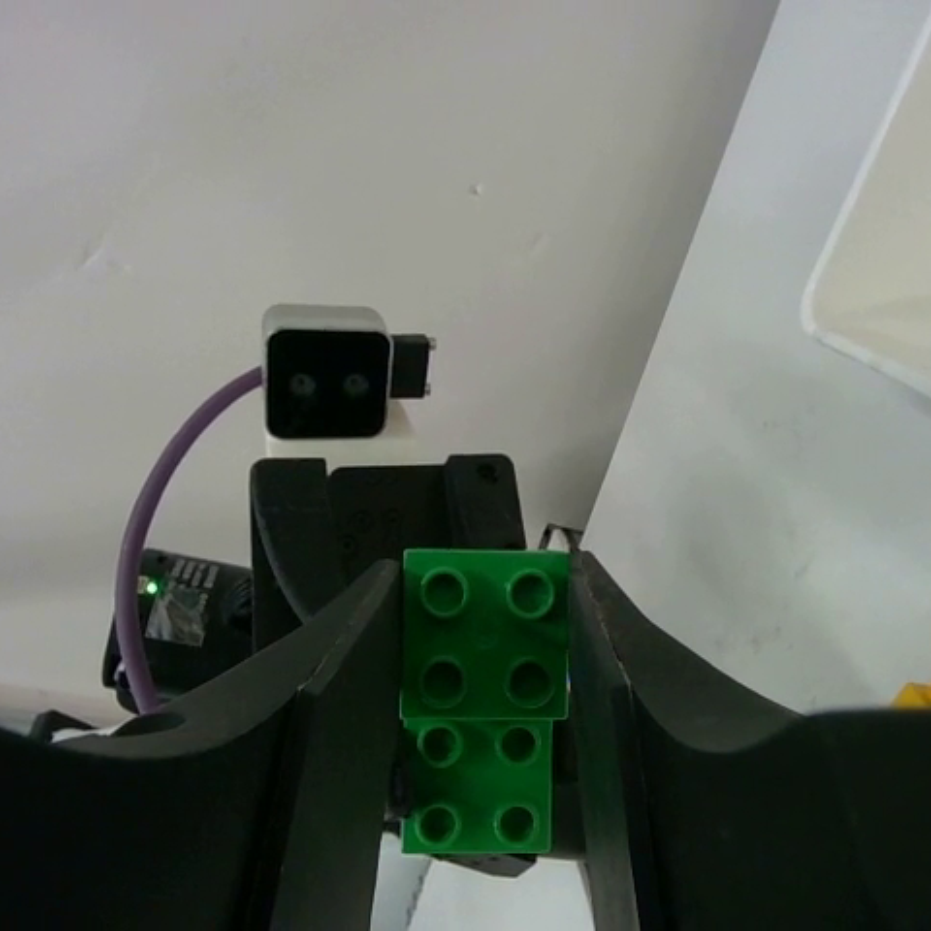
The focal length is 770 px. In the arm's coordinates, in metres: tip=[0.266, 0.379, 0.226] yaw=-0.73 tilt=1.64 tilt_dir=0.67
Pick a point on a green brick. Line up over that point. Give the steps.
Green brick: pixel (481, 611)
Spot straight below the gripper: (486, 569)
Offset right in the image ≈ -0.005 m
Offset up in the image ≈ -0.007 m
Image right, in the arm's axes = (cos(yaw), sin(yaw)) = (cos(-0.73), sin(-0.73)) = (0.745, -0.667)
Image up, in the arm's axes = (-sin(yaw), cos(yaw)) = (0.667, 0.745)
Move = offset right × image right + offset up × image up = -0.005 × (0.745, -0.667) + (-0.007) × (0.667, 0.745) = (-0.008, -0.002) m
New position = tip + move = (0.266, 0.379) + (-0.008, -0.002) = (0.258, 0.377) m
Length of the move = √((-0.008)² + (-0.002)²) = 0.008 m
Lined up already (within 0.02 m)? 0.008 < 0.02, so yes
